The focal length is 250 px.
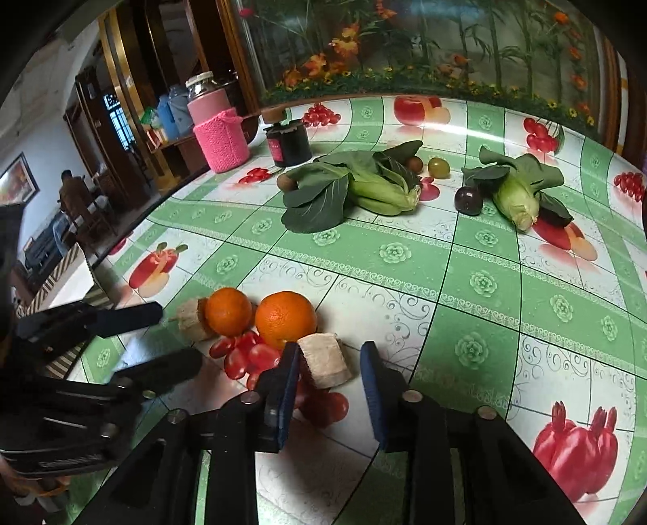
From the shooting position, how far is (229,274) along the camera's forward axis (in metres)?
0.20

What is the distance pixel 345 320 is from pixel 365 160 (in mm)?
174

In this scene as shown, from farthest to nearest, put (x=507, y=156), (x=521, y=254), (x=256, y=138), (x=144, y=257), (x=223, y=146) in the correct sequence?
(x=256, y=138) → (x=223, y=146) → (x=144, y=257) → (x=507, y=156) → (x=521, y=254)

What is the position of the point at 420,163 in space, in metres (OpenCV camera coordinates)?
(0.106, -0.139, 0.240)

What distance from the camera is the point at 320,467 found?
96mm

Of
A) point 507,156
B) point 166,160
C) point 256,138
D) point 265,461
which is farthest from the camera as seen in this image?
point 166,160

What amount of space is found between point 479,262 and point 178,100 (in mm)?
1659

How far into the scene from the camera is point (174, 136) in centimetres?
120.8

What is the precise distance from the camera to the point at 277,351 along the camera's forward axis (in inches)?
5.55

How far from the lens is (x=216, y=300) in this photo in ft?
0.47

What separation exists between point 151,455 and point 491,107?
17.99 inches

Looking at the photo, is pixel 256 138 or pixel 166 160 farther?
pixel 166 160

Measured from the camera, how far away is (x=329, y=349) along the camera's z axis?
0.11 m

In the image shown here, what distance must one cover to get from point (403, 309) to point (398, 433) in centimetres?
8.9

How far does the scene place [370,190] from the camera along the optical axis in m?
0.20

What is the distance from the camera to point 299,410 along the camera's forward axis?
117 millimetres

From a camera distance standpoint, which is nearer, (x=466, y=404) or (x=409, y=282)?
(x=466, y=404)

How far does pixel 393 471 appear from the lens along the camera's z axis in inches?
3.48

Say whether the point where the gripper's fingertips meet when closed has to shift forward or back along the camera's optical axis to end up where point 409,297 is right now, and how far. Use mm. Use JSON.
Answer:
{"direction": "forward", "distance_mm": 20}

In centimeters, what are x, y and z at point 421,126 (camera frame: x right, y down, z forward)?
(14.8, -24.7, 30.5)

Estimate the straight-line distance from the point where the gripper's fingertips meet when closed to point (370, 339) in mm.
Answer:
26

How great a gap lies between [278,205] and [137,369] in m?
0.21

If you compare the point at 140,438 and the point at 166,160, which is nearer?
the point at 140,438

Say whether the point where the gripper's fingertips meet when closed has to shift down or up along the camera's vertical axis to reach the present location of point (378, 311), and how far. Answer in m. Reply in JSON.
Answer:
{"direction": "up", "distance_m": 0.022}

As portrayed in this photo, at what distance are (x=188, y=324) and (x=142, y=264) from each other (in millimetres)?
180

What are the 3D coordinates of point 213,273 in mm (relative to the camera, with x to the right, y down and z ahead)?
(-96, -12, 199)

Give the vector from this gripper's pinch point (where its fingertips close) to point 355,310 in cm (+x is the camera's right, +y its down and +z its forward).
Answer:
(1.7, -2.2, 2.1)
